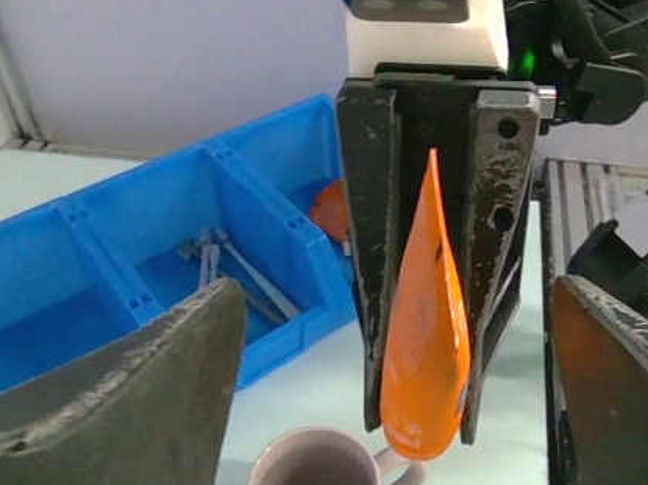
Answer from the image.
Measured from the camera, the point at (202, 123) is 93.7 cm away.
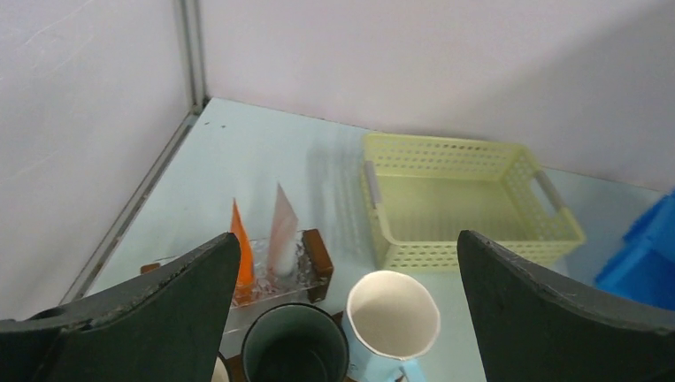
Measured from the camera, the point at (353, 219) is 57.5 cm away.
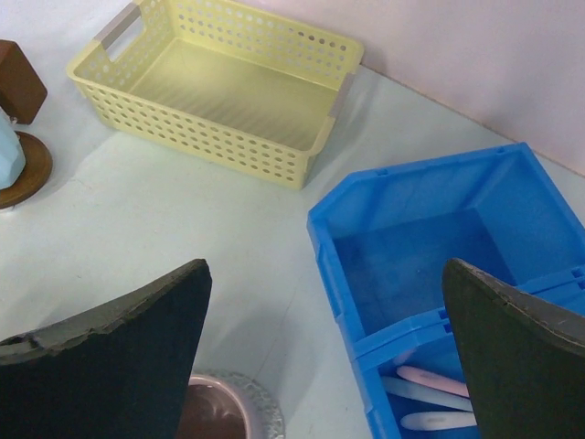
Measured from the camera, the point at (544, 165) is 53.5 cm away.
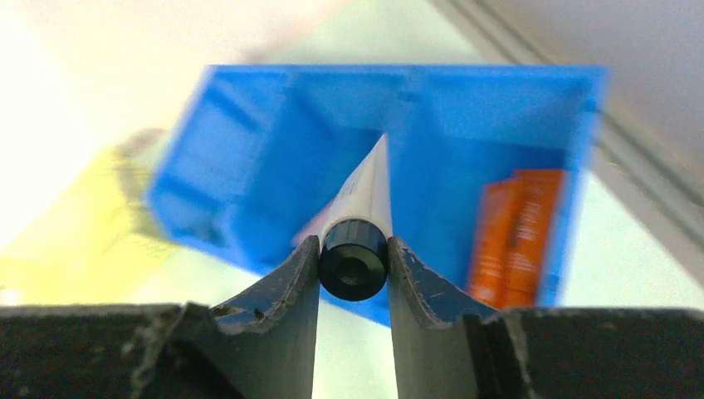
Measured from the camera, the point at (526, 150) is 36.9 cm away.
